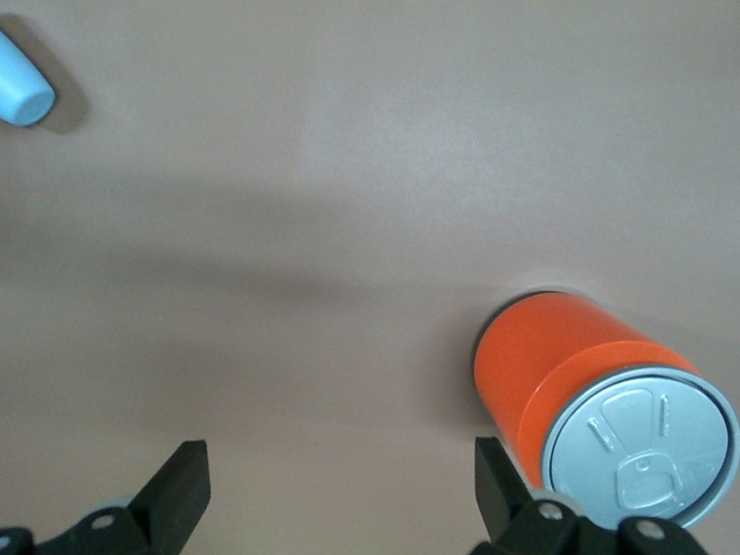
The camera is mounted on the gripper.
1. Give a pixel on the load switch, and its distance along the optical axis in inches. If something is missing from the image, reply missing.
missing
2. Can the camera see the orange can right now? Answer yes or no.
yes
